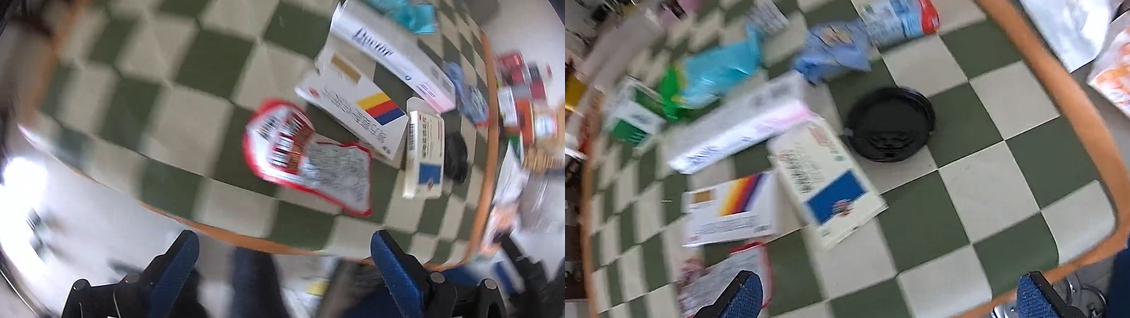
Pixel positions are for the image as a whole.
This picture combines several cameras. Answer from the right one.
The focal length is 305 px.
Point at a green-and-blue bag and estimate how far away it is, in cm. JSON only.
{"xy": [710, 78], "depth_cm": 36.2}
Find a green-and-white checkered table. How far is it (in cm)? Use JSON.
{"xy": [971, 197], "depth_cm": 28.7}
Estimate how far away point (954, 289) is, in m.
0.267
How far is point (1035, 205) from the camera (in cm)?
27.2
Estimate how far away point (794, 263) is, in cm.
30.1
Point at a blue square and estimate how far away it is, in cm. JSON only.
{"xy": [834, 201], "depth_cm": 29.9}
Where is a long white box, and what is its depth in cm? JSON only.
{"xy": [739, 133], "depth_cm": 32.5}
